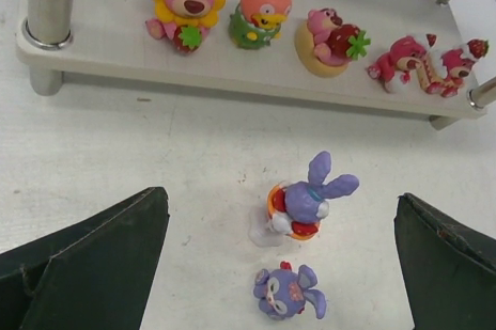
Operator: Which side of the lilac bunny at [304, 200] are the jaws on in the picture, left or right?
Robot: left
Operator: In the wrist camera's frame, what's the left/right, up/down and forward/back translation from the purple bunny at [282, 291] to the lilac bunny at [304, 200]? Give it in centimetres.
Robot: right 1.6, then up 6.7, then forward 1.1
